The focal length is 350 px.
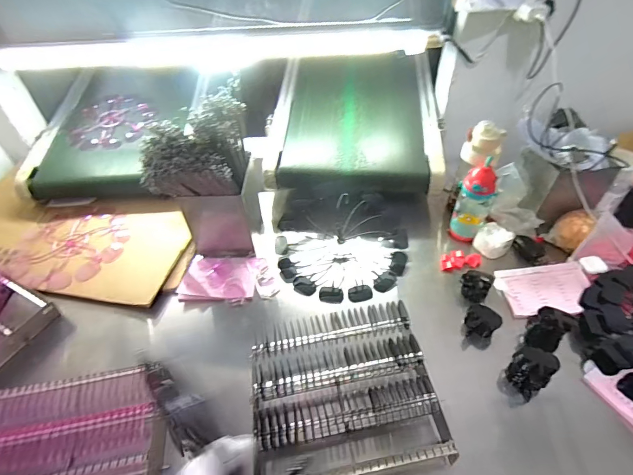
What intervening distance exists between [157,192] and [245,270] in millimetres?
273

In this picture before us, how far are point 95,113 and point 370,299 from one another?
3.523ft

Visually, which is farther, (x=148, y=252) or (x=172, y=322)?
(x=148, y=252)

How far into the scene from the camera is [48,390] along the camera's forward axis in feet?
2.273

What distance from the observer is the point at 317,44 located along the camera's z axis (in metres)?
1.400

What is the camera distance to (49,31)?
3.661 ft

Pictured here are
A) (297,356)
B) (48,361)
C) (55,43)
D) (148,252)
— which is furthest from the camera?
(55,43)

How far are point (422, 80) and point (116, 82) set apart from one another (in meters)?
1.062

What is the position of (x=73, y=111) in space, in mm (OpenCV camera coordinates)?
(-809, -421, 1181)

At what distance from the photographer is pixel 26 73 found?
1083 millimetres

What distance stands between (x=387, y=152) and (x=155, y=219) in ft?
2.238

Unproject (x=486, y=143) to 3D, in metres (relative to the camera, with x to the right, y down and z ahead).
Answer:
(0.402, -0.223, 0.839)

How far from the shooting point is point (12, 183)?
3.326ft

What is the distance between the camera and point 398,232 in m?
0.914

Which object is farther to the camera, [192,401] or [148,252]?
[148,252]

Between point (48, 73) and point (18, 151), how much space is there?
0.273 meters

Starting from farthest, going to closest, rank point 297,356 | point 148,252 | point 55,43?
point 55,43 → point 148,252 → point 297,356

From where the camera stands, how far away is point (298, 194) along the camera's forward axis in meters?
0.958

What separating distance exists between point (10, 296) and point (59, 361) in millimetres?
188

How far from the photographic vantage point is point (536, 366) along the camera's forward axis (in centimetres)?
61.5

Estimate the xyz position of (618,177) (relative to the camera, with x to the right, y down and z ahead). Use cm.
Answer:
(70.7, -13.9, 82.9)

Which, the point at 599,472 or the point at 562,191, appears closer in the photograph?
the point at 562,191

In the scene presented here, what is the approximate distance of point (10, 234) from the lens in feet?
2.988
